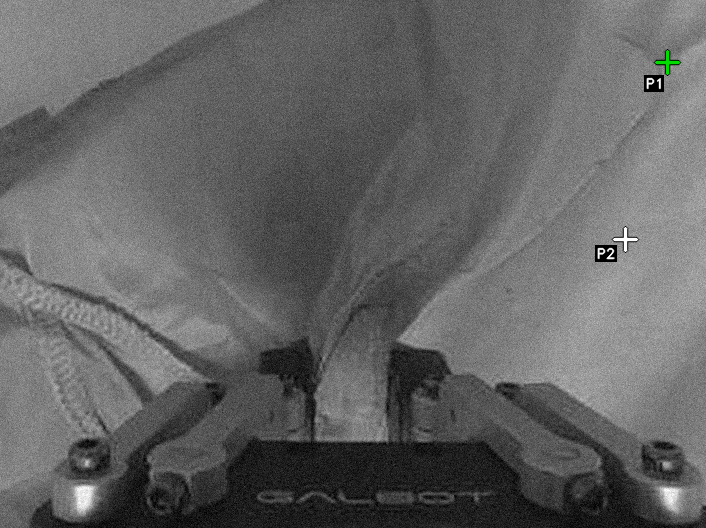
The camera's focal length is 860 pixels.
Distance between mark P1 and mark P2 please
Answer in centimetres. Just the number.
7.5
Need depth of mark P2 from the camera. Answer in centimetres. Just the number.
28.7
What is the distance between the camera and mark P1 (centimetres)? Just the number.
31.4
